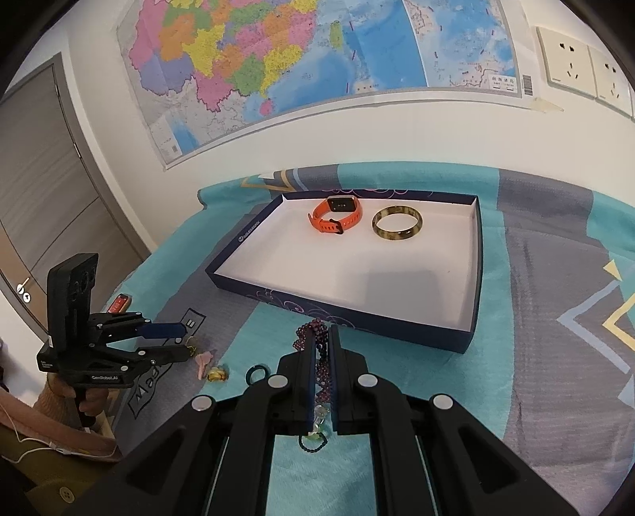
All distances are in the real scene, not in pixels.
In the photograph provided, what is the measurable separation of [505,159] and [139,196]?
4.412ft

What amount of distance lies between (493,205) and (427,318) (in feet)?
0.738

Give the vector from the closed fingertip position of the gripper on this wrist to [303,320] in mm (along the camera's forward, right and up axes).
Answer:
(98, -16, -6)

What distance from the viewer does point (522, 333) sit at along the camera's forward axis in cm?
14.3

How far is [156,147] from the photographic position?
58.5 cm

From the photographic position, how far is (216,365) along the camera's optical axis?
216 millimetres

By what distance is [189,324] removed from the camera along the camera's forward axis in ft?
0.886

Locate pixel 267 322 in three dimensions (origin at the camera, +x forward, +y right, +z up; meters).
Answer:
(0.239, -0.053, -0.048)

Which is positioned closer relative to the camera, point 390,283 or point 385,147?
point 390,283

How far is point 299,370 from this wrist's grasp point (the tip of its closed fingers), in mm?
45

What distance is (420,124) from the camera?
0.274 meters

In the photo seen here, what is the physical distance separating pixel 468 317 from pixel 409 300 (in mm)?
56

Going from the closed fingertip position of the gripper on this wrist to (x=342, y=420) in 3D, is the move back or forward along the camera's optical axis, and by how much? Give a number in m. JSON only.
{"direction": "back", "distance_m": 0.063}

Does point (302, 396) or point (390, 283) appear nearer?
point (302, 396)

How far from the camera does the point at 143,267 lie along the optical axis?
444 mm

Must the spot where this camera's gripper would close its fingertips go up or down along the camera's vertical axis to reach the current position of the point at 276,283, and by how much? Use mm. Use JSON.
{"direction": "up", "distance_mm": 27}

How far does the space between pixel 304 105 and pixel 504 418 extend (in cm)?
46.0

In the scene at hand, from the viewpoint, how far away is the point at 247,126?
0.406m

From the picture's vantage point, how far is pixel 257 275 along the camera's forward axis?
0.295 m

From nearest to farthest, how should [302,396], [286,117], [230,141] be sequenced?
[302,396] < [286,117] < [230,141]

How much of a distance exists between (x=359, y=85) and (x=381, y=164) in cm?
12.9

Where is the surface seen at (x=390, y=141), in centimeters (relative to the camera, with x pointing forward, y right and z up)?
(31.5, 10.6, 19.8)

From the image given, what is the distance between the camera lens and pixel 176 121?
468mm

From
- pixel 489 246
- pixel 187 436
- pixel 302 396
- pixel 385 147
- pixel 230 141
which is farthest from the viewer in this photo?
pixel 230 141

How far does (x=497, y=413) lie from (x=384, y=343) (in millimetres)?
108

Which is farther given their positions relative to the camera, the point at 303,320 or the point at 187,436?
the point at 303,320

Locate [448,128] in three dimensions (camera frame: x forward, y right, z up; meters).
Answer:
(0.255, 0.177, 0.201)
